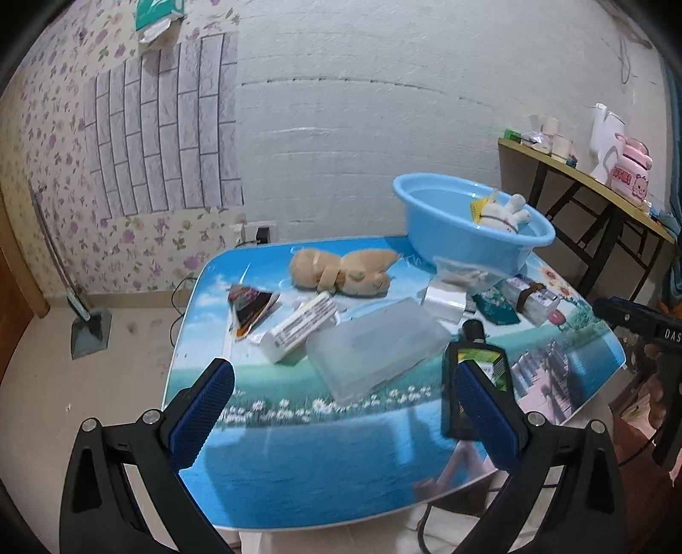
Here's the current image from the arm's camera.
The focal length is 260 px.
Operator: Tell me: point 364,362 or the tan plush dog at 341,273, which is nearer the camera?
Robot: point 364,362
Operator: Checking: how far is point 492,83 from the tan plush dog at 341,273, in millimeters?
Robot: 902
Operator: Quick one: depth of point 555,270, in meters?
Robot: 1.181
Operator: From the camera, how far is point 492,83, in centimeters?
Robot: 58.0
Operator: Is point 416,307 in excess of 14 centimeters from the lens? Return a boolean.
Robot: true
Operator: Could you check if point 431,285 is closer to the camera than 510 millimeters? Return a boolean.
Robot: true
